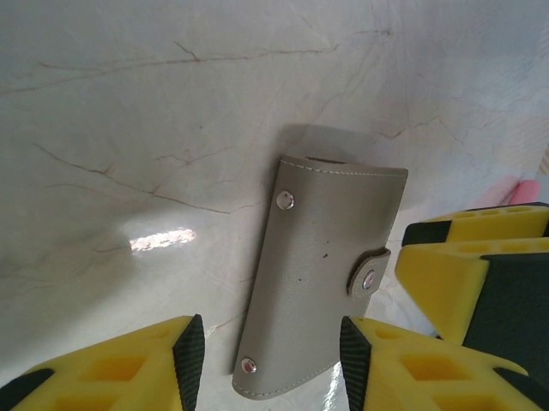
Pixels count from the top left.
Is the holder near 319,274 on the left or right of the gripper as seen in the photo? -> right
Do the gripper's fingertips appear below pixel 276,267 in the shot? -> yes
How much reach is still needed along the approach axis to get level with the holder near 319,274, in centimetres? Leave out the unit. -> 4.2
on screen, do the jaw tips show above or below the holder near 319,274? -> below
